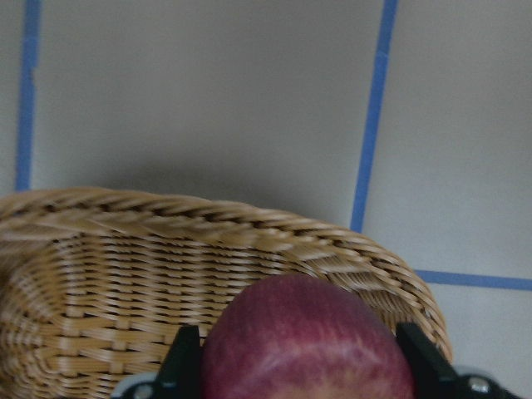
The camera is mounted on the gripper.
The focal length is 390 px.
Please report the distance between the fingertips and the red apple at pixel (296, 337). about 0.03 meters
